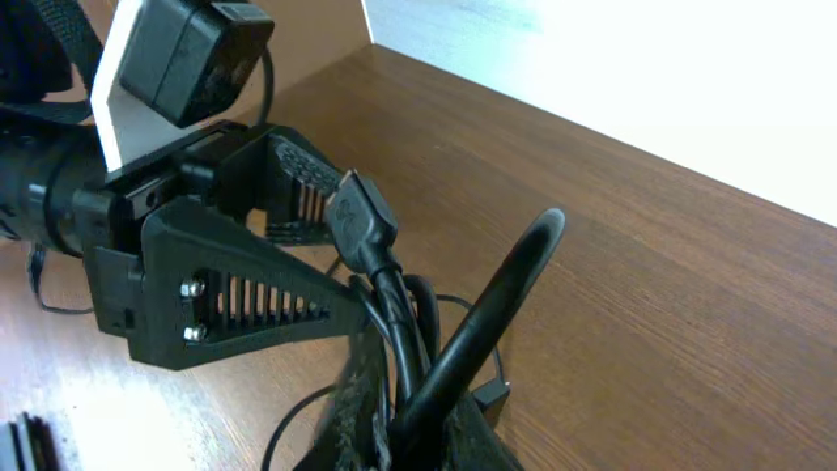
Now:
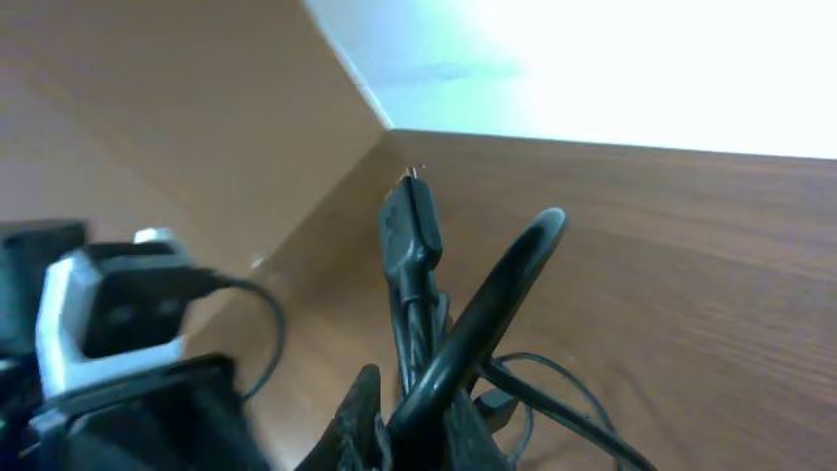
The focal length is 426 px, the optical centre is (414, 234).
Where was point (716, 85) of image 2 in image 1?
[703, 107]
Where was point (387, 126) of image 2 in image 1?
[370, 38]
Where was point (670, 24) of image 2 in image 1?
[693, 33]
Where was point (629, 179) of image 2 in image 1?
[596, 168]
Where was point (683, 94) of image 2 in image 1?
[672, 105]
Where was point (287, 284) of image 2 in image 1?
hidden
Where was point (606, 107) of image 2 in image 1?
[599, 94]
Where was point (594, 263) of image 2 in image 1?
hidden
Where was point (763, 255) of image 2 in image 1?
[689, 264]
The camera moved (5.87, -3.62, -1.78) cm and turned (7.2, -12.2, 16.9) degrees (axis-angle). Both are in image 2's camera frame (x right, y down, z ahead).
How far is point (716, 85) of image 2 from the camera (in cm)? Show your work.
In image 1: (703, 107)
Lens distortion: small
Corrected for the turn = (703, 107) rotated by (-7.2, 12.2, -16.9) degrees = (788, 44)
Disparity in x = 788 − 716 = 72 px
Pixels from centre = 788 − 414 = 374 px
Depth = (focal length × move right − pixels from centre × move ahead) / disparity = (426 × 5.87 − 374 × (-1.78)) / 72 = (2500.62 − (-665.72)) / 72 = 3166.34 / 72 = 44.0 cm
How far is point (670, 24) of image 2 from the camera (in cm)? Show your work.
In image 1: (693, 33)
Lens distortion: small
Corrected for the turn = (693, 33) rotated by (-7.2, 12.2, -16.9) degrees = (743, -23)
Disparity in x = 743 − 670 = 73 px
Pixels from centre = 743 − 414 = 329 px
Depth = (focal length × move right − pixels from centre × move ahead) / disparity = (426 × 5.87 − 329 × (-1.78)) / 73 = (2500.62 − (-585.62)) / 73 = 3086.24 / 73 = 42.3 cm
